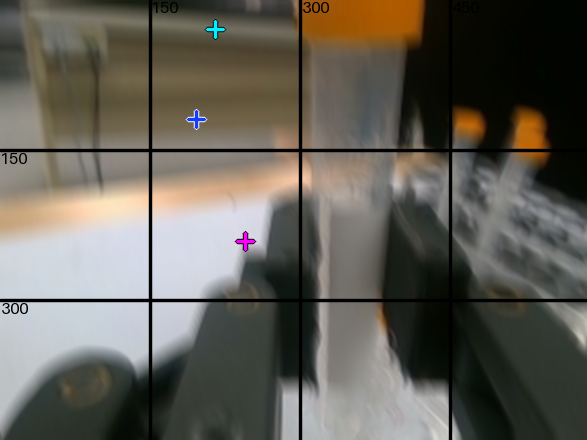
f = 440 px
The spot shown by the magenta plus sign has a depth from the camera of 38 cm.
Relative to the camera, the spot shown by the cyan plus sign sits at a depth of 144 cm.
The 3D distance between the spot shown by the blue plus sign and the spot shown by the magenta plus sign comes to 130 cm.
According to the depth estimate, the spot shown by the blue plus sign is 159 cm from the camera.
